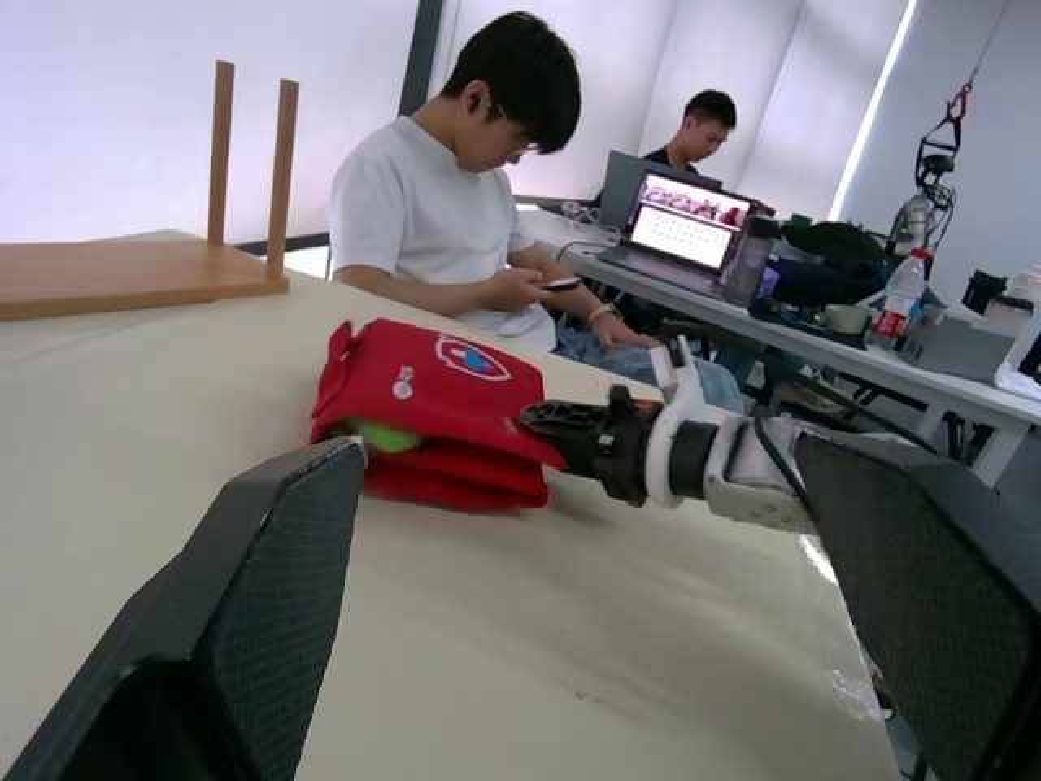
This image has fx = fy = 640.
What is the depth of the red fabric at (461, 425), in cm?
40.0
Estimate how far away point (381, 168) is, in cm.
92.9
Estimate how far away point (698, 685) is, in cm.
30.7
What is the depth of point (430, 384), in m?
0.411
